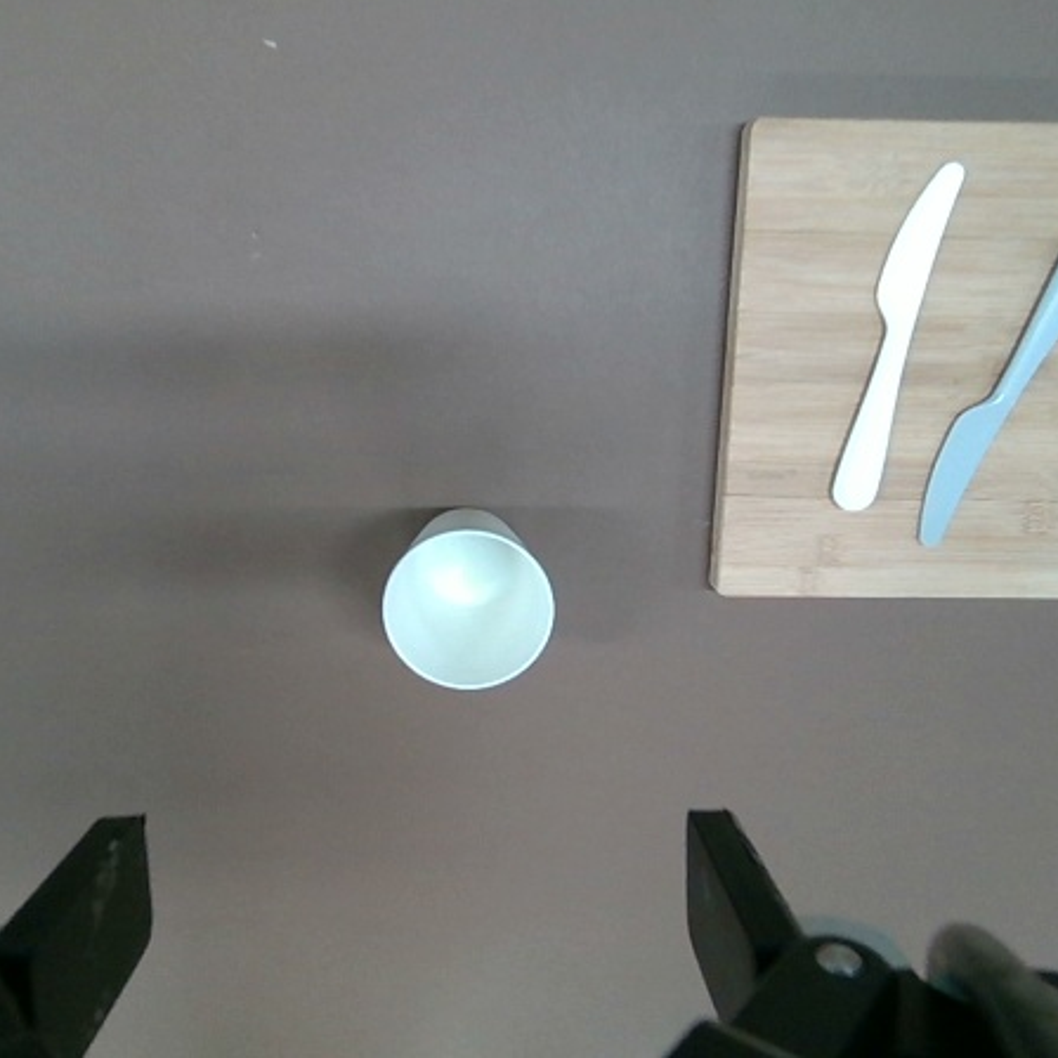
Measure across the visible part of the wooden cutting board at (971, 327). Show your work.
Physical span ~ 23.8 cm
Edge pixels: (969, 596), (973, 124)
Apparent span = sqrt((973 - 969)**2 + (596 - 124)**2) = 472 px
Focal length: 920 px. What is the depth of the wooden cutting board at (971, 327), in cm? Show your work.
Distance from the camera = focal length * physical span / apparent span = 920 * 23.8 / 472 = 46.4 cm
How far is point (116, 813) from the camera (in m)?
0.519
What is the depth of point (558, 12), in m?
0.430
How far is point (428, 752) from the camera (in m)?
0.515
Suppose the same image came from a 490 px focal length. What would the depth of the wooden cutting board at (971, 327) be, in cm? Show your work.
Distance from the camera = focal length * physical span / apparent span = 490 * 23.8 / 472 = 24.7 cm
